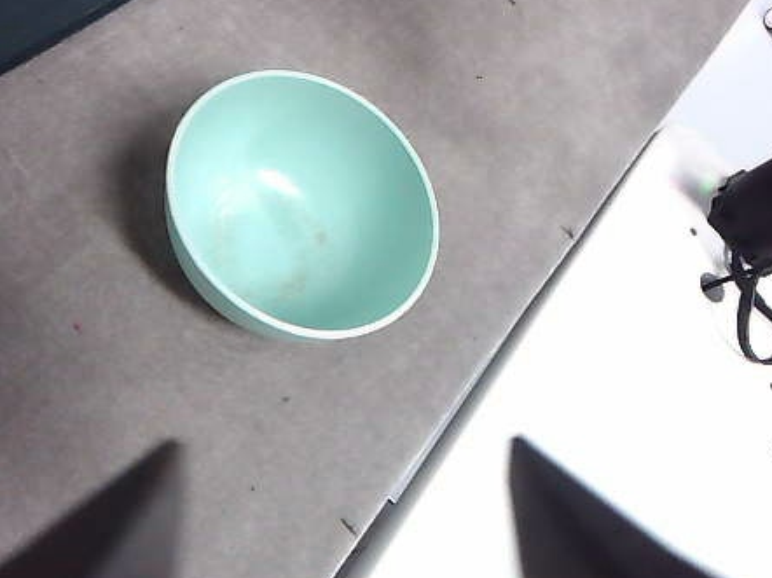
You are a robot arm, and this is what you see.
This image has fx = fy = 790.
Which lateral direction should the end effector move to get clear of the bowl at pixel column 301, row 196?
Right.
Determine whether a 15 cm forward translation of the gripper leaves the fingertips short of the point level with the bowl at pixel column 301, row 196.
Yes.
